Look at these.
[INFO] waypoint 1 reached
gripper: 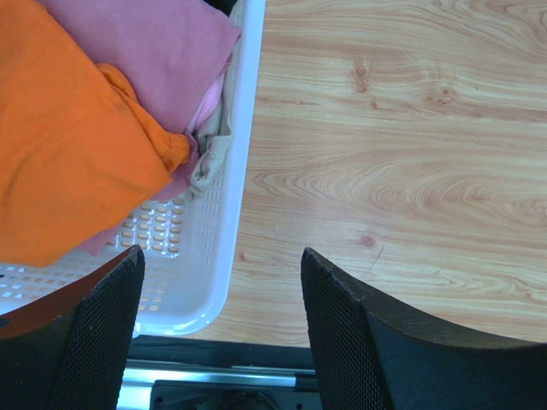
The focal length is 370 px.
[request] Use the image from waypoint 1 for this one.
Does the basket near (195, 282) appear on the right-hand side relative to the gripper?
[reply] nope
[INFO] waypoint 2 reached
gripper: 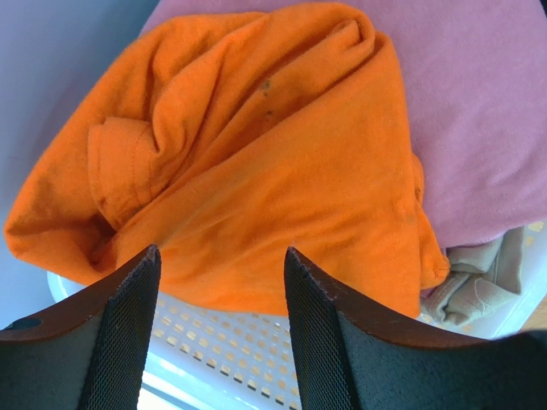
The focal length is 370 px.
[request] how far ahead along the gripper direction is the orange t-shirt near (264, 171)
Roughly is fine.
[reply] approximately 0.04 m
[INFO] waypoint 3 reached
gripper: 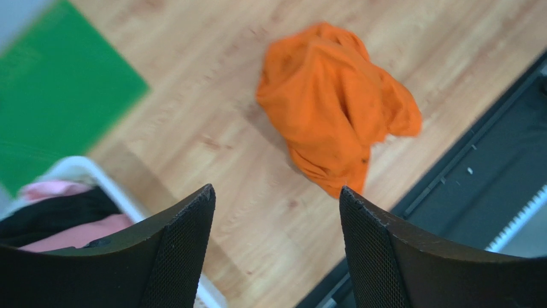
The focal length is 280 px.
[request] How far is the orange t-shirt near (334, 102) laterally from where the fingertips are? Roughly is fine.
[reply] right 0.08 m
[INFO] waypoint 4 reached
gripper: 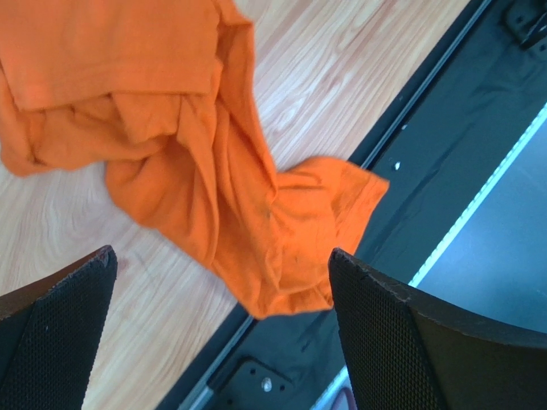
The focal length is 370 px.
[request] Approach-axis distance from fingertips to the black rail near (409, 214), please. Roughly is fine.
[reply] approximately 0.16 m
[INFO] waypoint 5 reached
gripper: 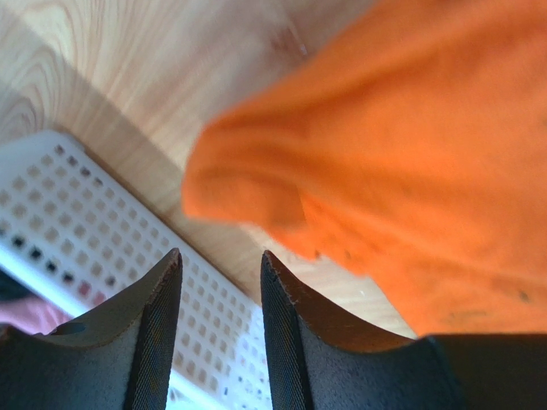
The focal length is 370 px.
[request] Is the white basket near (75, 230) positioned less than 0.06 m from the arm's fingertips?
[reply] nope
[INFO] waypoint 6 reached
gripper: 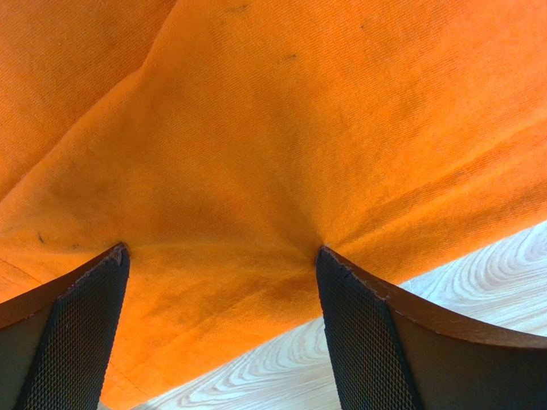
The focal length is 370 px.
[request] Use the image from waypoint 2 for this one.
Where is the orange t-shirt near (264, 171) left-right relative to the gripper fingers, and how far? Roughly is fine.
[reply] right 0.02 m
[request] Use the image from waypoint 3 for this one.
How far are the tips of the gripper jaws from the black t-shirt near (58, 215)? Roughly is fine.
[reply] approximately 0.36 m
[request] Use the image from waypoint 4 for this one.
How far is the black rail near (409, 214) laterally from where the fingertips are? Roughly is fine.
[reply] right 0.19 m
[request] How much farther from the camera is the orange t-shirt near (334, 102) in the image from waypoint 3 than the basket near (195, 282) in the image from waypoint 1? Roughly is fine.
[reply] 0.07 m
